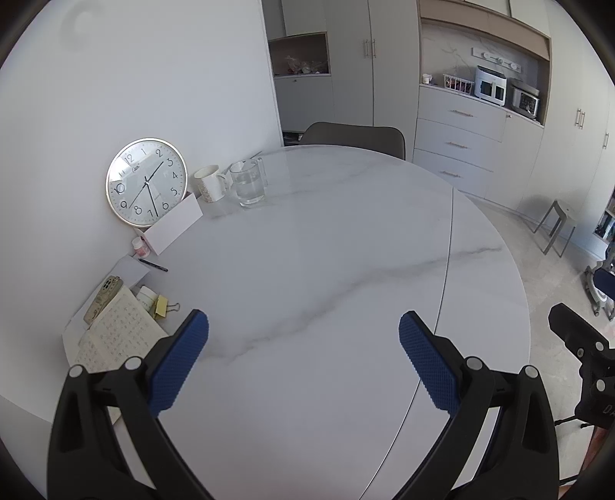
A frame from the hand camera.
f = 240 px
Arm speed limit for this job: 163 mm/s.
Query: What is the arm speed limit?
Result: 163 mm/s
Query: From the camera, how far is the white card seen at (175, 227)? Round it.
Result: 60 cm
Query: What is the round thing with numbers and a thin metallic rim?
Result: An analog clock
Query: Ranking the yellow binder clip seen at (163, 307) and the pen seen at (153, 264) by distance from the camera, which comes out farther?
Result: the pen
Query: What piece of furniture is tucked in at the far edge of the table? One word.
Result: Chair
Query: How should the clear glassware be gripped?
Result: Grip it gently around the sides and keep it upright so it doesn't slip or crack.
